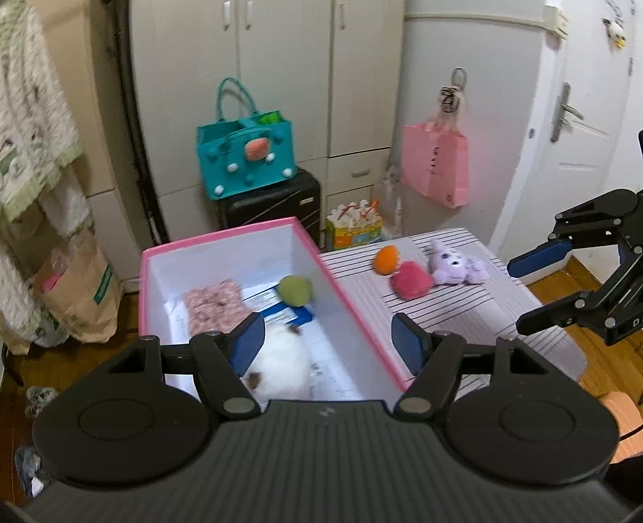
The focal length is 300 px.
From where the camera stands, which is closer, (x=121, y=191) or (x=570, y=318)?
(x=570, y=318)

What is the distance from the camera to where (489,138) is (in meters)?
0.85

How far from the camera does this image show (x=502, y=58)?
68.0 centimetres

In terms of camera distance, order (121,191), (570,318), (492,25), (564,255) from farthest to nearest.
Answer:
(121,191)
(492,25)
(564,255)
(570,318)

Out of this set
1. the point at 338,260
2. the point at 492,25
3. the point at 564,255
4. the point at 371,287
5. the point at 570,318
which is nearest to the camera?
the point at 570,318

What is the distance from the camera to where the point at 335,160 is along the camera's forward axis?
1256 mm

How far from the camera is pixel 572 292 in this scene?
4.259 ft

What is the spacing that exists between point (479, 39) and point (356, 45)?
47.2 centimetres

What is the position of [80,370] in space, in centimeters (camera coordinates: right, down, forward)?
(-102.8, 51.4, 86.6)

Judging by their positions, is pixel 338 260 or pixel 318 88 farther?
pixel 318 88

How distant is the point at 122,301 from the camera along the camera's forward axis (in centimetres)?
118.7

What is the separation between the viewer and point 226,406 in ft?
0.19

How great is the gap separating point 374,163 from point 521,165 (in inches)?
28.28

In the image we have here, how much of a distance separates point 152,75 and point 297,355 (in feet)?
3.00

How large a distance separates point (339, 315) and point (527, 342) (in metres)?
0.31

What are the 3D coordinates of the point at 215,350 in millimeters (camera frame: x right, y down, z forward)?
(-37, 34, 92)

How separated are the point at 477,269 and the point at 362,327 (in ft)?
0.93

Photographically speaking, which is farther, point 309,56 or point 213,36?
point 309,56

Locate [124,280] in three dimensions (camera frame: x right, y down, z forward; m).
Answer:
(-0.925, 0.146, 1.160)

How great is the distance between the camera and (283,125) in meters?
0.85

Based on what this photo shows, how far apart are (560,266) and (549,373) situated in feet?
6.31

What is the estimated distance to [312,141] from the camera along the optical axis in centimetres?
114.0

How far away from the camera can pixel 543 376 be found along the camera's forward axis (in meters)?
0.06
